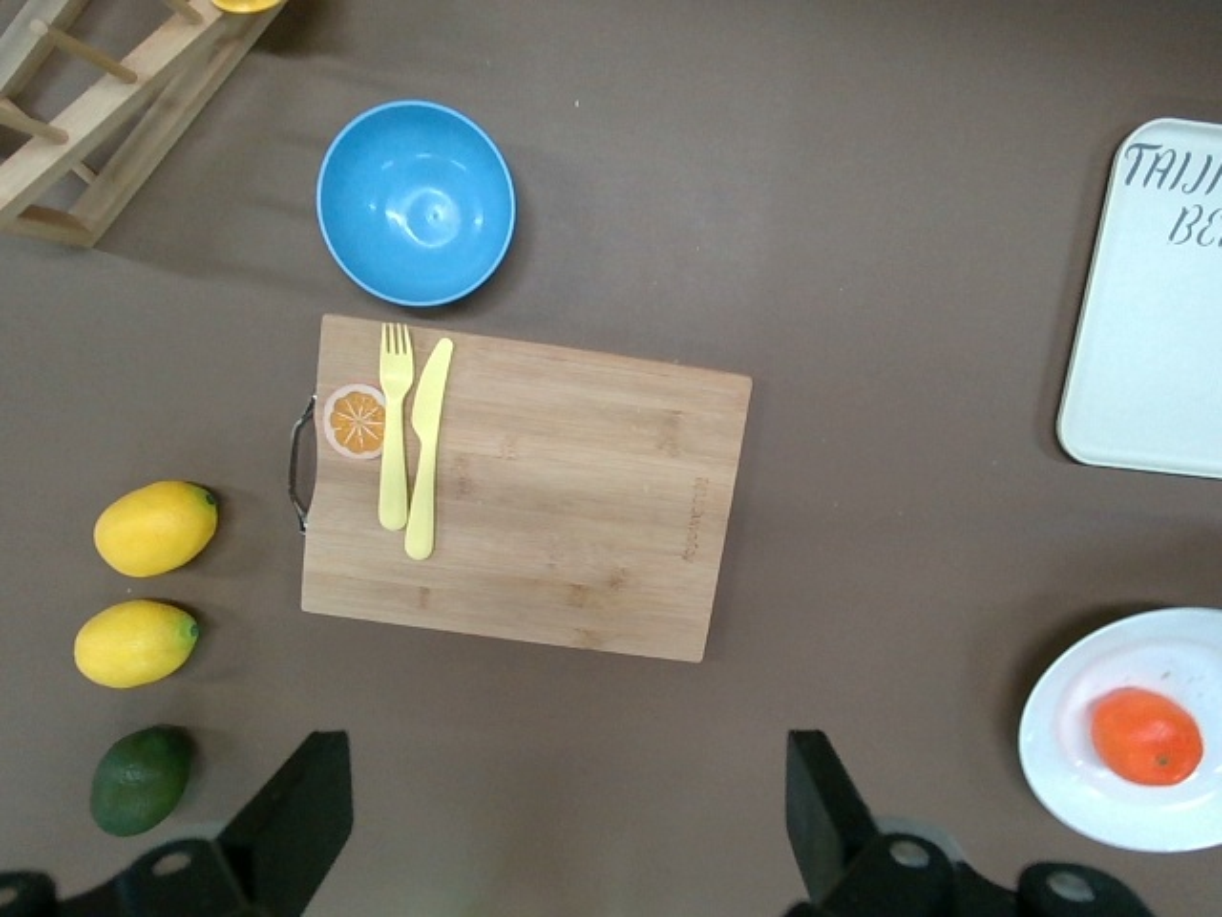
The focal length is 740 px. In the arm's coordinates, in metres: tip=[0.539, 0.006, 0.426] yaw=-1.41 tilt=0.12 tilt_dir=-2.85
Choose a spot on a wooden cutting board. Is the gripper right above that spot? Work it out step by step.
Wooden cutting board: pixel (587, 467)
Going straight down, the gripper lands at: (594, 433)
Offset right in the image ≈ -0.006 m
Offset up in the image ≈ -0.025 m
Image right, in the arm's axes = (cos(yaw), sin(yaw)) = (cos(-1.41), sin(-1.41)) = (0.160, -0.987)
Image up, in the arm's axes = (-sin(yaw), cos(yaw)) = (0.987, 0.160)
Move = offset right * image right + offset up * image up = -0.006 * (0.160, -0.987) + (-0.025) * (0.987, 0.160) = (-0.026, 0.002) m
Target = tip + move = (0.539, 0.006) + (-0.026, 0.002) = (0.513, 0.008) m
Distance to move = sqrt((-0.026)^2 + 0.002^2) = 0.026 m
Lined up (within 0.02 m)? 0.026 >= 0.02, so no
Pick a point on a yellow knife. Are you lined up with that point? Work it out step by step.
Yellow knife: pixel (426, 411)
Going straight down, the gripper lands at: (594, 433)
Offset right in the image ≈ -0.127 m
Offset up in the image ≈ 0.021 m
Image right, in the arm's axes = (cos(yaw), sin(yaw)) = (cos(-1.41), sin(-1.41)) = (0.160, -0.987)
Image up, in the arm's axes = (-sin(yaw), cos(yaw)) = (0.987, 0.160)
Move = offset right * image right + offset up * image up = -0.127 * (0.160, -0.987) + 0.021 * (0.987, 0.160) = (0.000, 0.129) m
Target = tip + move = (0.539, 0.006) + (0.000, 0.129) = (0.539, 0.135) m
Distance to move = sqrt(0.000^2 + 0.129^2) = 0.129 m
Lined up (within 0.02 m)? 0.129 >= 0.02, so no
